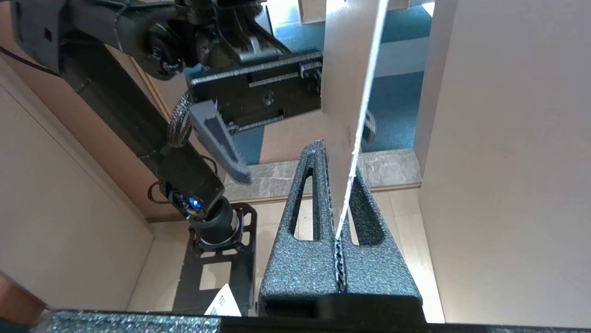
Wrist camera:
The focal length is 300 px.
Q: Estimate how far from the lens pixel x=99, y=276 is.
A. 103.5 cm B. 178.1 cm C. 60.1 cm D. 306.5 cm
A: A
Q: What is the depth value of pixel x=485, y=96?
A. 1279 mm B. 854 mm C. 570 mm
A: C
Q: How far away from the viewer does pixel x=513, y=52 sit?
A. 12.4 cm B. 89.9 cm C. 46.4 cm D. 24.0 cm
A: C
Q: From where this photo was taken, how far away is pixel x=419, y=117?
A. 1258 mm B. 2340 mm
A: A
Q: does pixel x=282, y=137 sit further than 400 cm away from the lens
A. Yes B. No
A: B
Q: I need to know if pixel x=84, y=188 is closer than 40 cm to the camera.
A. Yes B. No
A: B
